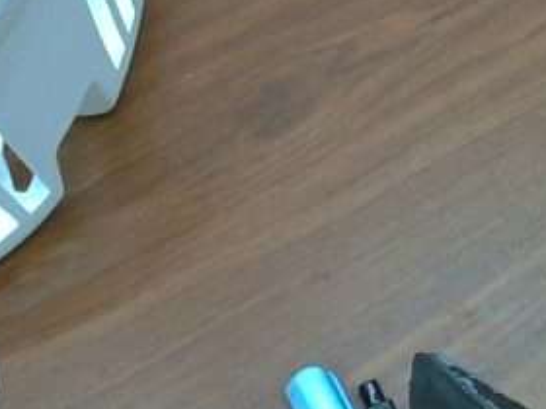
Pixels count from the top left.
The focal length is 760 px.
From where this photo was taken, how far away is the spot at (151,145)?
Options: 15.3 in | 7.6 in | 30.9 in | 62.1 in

15.3 in

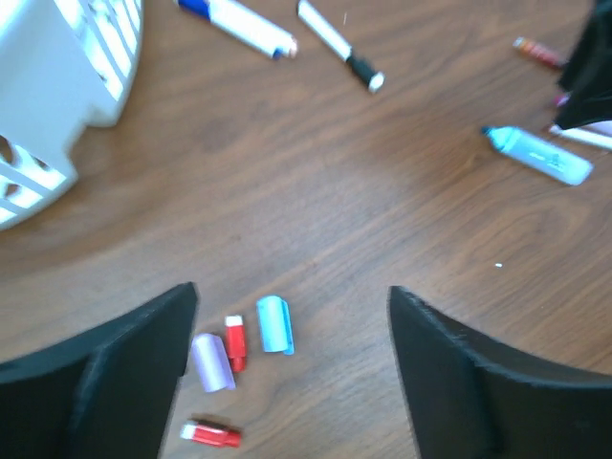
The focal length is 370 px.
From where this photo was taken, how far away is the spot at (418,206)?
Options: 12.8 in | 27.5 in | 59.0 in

12.8 in

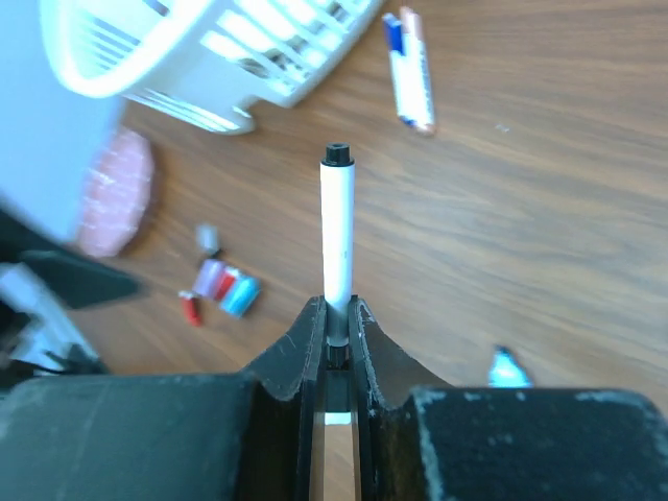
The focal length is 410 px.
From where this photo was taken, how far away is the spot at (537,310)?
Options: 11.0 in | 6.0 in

11.0 in

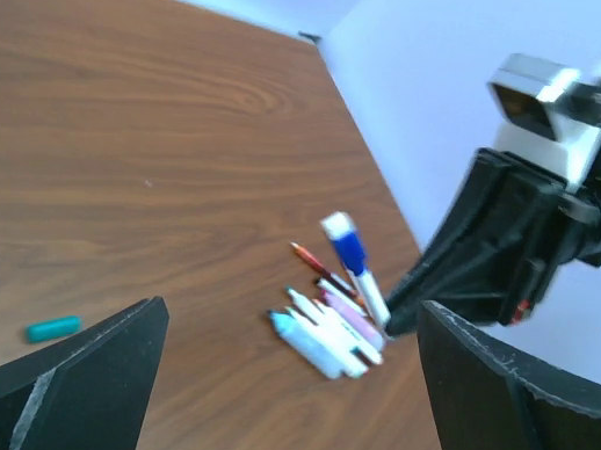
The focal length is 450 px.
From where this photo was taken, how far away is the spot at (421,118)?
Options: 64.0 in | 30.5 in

30.5 in

